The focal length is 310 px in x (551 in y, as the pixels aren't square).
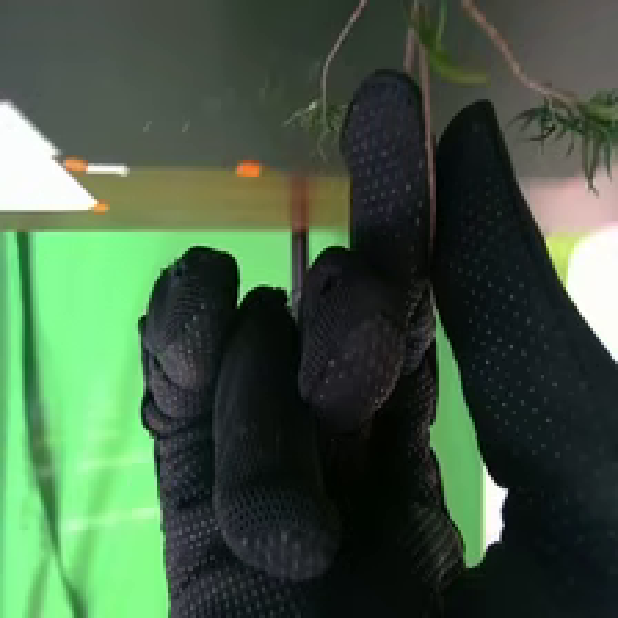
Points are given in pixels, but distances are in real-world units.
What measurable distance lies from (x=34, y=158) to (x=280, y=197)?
0.167m

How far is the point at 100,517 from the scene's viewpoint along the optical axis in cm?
104.6

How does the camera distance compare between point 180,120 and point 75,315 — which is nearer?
point 180,120

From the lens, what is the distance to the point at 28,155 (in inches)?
7.48

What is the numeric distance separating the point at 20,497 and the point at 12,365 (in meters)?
0.241

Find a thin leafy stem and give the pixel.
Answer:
[429, 161]

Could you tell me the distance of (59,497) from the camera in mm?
1020

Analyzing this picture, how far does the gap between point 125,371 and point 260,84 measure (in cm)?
110.6

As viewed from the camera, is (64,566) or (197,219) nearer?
(197,219)

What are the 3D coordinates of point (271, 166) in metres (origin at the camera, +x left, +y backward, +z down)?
(0.029, -0.226, -0.057)

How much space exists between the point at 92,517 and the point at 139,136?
1.164 meters

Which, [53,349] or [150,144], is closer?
[150,144]

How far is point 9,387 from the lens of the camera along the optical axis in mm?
990

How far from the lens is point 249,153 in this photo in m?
0.208

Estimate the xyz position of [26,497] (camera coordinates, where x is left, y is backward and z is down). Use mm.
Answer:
(920, -997, 347)

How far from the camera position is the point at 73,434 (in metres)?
1.029

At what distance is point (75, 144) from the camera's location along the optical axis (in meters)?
0.183

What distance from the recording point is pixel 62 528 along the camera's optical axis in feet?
3.354
